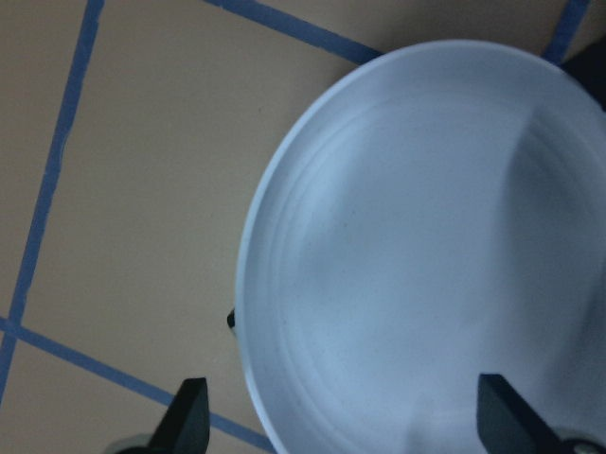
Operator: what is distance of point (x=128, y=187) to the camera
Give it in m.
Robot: 0.255
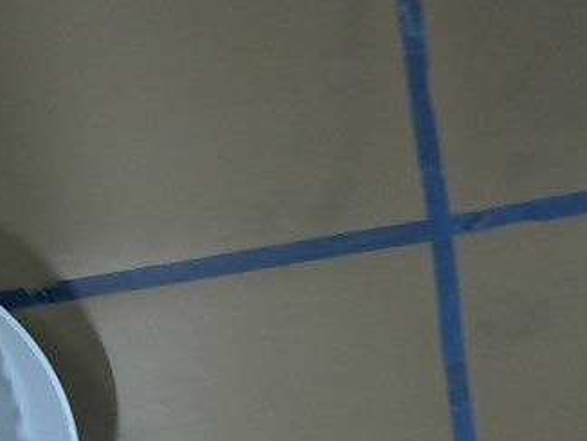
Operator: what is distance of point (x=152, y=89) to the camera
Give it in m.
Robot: 0.370
